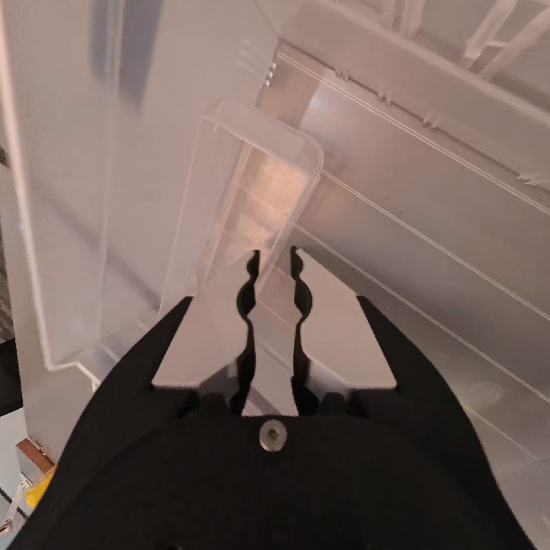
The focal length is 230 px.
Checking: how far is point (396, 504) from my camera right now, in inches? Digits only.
1.6

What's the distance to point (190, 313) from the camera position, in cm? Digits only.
8.6

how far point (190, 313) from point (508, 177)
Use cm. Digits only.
14.6

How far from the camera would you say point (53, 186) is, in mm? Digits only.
178

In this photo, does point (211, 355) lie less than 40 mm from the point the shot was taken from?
No

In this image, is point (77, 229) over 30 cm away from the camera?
No

